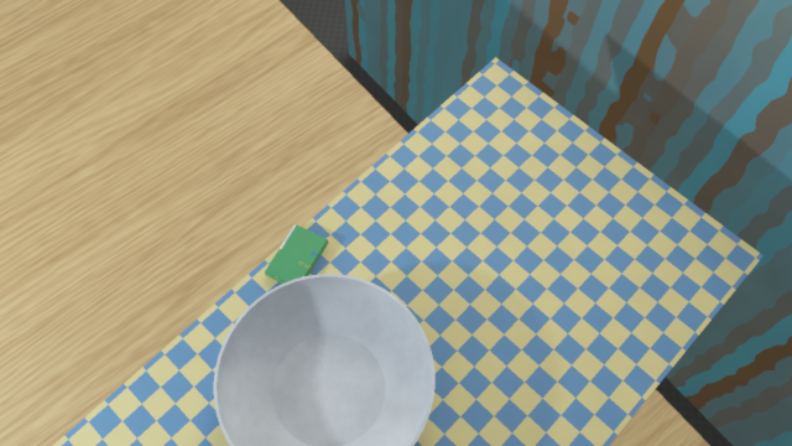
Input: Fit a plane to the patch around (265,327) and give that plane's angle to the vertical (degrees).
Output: 47°
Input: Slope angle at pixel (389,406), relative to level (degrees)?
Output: 26°
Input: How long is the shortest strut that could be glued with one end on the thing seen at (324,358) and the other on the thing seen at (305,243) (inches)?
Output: 0.8 inches
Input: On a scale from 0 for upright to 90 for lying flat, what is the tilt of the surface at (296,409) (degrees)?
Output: 90°
